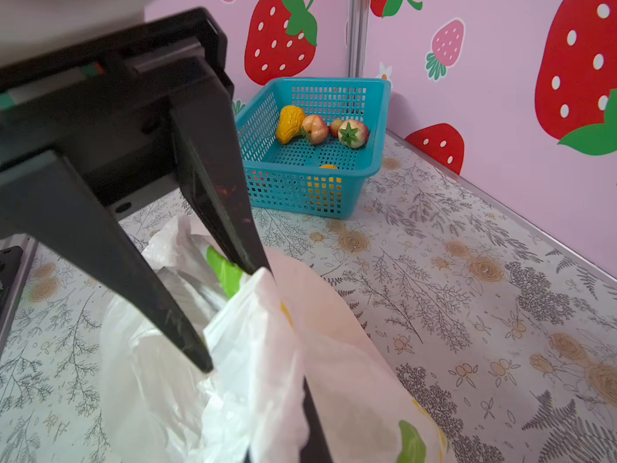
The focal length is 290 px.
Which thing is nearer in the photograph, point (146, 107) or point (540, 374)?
point (146, 107)

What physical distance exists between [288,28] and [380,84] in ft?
0.790

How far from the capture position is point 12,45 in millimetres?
67

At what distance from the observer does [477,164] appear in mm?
542

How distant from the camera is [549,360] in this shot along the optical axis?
1.053 ft

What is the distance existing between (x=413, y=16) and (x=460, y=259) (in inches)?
17.72

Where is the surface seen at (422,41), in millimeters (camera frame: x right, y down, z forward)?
(217, -343, 572)

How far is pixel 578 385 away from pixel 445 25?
0.521 m

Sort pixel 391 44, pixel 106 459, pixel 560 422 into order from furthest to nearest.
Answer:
pixel 391 44 > pixel 560 422 > pixel 106 459

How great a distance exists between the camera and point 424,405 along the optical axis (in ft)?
0.961

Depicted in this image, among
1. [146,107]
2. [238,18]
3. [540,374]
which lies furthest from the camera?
[238,18]

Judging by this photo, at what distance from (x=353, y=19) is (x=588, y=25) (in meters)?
0.453

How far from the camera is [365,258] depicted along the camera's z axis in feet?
1.384

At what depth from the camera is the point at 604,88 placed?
367mm

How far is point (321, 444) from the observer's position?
0.064 m

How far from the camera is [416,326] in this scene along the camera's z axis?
13.75 inches

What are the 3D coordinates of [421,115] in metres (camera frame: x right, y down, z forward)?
(0.234, -0.228, 0.628)

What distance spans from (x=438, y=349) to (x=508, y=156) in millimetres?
335

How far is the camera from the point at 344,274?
40.3cm

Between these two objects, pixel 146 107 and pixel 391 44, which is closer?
pixel 146 107

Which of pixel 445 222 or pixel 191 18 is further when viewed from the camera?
pixel 445 222

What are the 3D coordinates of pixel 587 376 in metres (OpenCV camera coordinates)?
(0.271, 0.132, 0.310)

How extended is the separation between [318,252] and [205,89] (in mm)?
346
